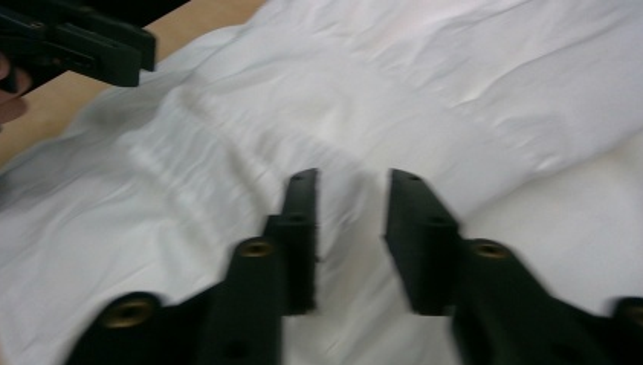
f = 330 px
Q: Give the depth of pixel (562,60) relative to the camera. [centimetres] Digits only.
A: 25.4
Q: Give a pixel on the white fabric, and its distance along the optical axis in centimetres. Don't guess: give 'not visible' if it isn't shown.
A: (494,92), 24.6cm
